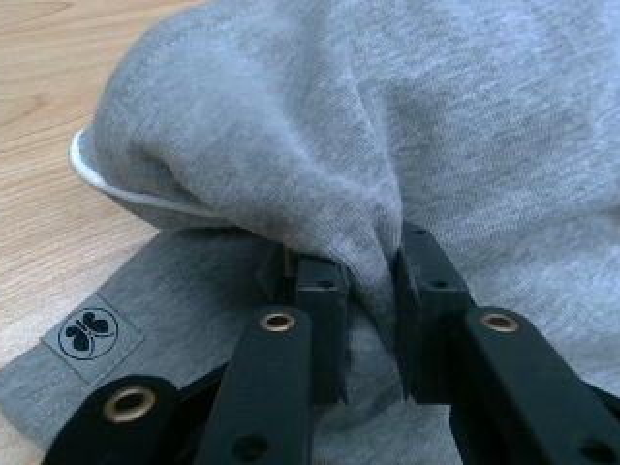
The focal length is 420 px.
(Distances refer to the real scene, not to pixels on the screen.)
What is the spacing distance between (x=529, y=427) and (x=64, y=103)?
202 millimetres

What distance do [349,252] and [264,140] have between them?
0.097ft

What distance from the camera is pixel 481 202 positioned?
0.366 feet

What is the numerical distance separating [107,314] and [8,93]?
11.9cm

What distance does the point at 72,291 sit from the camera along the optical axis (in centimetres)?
14.2

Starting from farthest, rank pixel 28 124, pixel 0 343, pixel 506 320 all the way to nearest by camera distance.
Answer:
pixel 28 124 → pixel 0 343 → pixel 506 320

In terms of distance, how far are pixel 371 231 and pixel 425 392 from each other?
0.034 m

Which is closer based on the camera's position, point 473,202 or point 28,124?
point 473,202

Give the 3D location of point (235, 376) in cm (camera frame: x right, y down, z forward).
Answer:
(-1.1, 2.0, 6.0)

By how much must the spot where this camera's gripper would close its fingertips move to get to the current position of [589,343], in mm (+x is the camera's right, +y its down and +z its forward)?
(78, 28, 19)

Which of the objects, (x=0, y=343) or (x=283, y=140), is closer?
(x=283, y=140)

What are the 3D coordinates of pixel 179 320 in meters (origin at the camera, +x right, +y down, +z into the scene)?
(-0.039, 0.026, 0.126)

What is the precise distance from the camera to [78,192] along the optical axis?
16.1 centimetres

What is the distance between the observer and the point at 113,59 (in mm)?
199

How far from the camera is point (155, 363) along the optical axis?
117 millimetres

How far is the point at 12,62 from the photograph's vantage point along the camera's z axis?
0.618 feet

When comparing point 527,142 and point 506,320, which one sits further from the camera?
point 527,142

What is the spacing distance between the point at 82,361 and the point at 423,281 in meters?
0.092

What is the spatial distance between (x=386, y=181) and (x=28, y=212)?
13.4 centimetres

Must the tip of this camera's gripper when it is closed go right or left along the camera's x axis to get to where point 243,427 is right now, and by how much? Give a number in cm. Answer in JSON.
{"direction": "left", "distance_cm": 2.1}

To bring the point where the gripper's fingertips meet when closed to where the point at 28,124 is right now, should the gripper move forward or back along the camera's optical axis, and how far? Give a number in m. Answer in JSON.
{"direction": "forward", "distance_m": 0.059}

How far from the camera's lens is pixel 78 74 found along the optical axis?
0.625 ft

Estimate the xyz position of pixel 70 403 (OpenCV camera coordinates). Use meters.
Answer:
(-0.058, 0.042, 0.103)

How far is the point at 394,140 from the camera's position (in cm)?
10.2

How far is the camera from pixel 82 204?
0.520ft

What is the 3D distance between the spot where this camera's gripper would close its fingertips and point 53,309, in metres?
0.101

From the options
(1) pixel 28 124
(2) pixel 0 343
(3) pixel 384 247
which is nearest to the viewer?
(3) pixel 384 247
